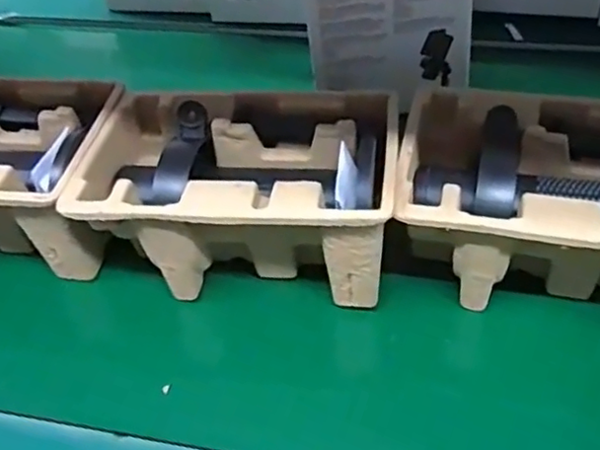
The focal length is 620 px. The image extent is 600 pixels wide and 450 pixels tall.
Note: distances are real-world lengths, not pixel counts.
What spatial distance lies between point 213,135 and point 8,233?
0.20 m

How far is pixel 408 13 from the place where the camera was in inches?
21.13

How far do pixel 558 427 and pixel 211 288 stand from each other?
28.9 centimetres

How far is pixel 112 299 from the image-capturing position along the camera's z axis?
0.55 meters

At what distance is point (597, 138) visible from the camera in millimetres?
453

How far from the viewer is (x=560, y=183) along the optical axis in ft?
1.43

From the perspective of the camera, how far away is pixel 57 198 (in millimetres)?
421

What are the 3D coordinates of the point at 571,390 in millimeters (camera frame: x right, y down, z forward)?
(202, 121, 463)

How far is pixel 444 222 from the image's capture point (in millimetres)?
387

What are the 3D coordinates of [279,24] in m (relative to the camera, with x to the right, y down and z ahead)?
(-0.025, -0.252, 0.764)

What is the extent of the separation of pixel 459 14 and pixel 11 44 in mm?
622

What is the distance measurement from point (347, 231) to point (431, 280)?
0.13m

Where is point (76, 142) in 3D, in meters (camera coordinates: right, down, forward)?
(-0.168, -0.063, 0.471)

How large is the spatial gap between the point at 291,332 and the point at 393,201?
183mm

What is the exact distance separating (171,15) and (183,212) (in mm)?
473

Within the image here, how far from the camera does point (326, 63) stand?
565 millimetres

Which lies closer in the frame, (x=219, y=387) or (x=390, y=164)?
(x=390, y=164)

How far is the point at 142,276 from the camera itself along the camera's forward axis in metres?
0.55

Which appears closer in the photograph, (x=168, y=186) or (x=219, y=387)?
(x=168, y=186)

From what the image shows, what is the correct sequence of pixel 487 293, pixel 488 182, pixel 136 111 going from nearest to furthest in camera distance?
pixel 488 182, pixel 487 293, pixel 136 111

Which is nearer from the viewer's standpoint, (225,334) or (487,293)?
(487,293)

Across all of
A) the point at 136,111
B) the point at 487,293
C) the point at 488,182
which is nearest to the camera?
the point at 488,182

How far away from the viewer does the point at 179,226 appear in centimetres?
41.5
